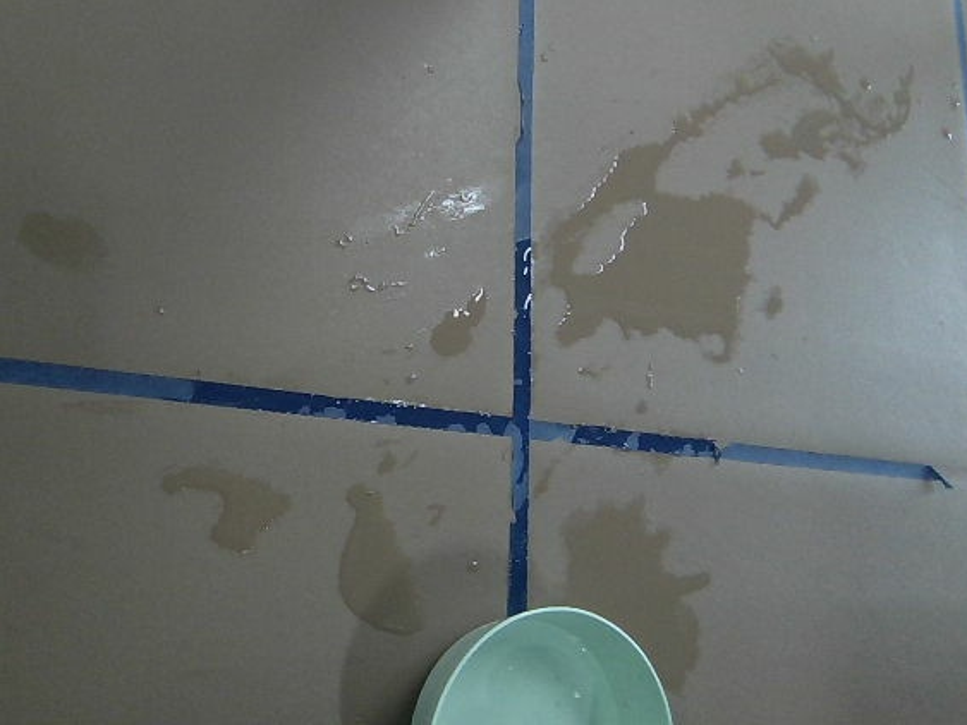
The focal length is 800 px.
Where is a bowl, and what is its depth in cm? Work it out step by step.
Location: (559, 665)
Opposite edges: (435, 665), (651, 665)
Apparent size = 651 - 435 = 216 px
Real size ~ 9.7 cm
Depth = focal length * real size / apparent size = 800 * 9.7 / 216 = 35.9 cm
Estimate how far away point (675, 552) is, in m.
0.43
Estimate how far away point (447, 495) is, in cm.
38.2
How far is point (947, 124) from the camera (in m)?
0.60
